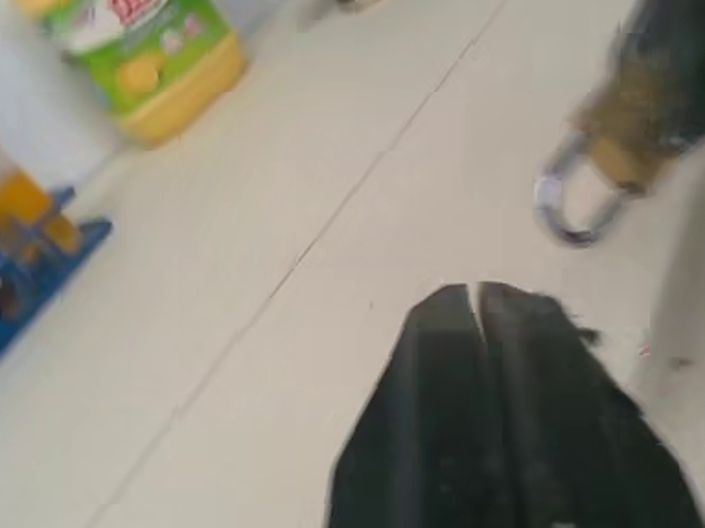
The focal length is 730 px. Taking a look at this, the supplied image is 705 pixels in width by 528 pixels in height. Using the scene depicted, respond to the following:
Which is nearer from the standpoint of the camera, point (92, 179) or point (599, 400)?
point (599, 400)

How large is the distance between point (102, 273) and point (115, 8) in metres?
0.222

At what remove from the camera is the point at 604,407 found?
67 mm

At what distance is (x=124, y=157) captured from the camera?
0.710 meters

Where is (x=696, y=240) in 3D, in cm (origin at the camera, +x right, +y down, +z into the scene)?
(12.3, -0.8, 24.9)

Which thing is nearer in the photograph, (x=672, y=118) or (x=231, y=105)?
(x=672, y=118)

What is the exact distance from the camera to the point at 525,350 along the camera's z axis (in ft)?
0.242

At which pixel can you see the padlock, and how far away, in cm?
[619, 142], 17.3 cm

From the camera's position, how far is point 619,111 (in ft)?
0.556

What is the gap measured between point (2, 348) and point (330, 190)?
0.278 metres

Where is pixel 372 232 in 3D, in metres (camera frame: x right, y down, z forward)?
(0.011, -0.016, 0.373)

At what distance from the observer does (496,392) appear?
2.82 inches

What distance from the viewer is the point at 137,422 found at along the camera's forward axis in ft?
1.198

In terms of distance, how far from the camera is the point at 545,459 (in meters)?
0.063

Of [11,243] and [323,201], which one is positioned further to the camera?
[11,243]

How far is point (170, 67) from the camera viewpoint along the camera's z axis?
63.3cm

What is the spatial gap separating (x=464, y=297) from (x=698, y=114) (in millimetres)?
104
